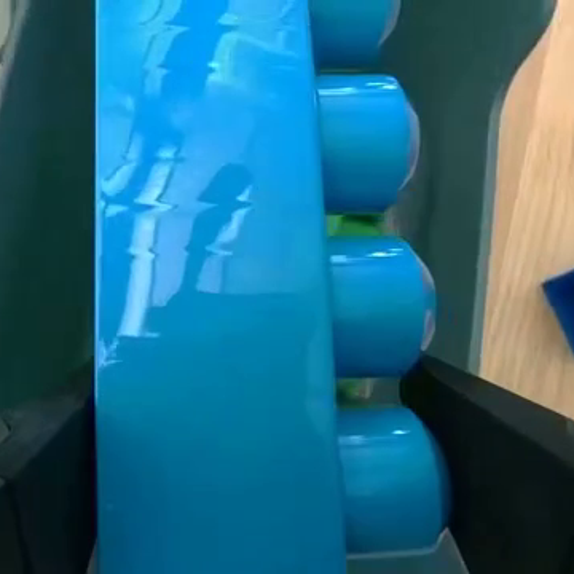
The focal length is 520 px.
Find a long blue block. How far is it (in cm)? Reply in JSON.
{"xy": [220, 487], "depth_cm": 7.3}
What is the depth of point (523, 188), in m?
0.195
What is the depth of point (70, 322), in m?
0.184
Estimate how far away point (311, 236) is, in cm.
7.9
